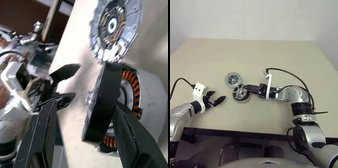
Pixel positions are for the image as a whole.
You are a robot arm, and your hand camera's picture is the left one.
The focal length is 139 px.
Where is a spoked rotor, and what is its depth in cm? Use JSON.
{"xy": [102, 102], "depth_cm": 8.4}
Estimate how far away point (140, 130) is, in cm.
6.8
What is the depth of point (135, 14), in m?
0.13
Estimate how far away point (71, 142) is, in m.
0.27
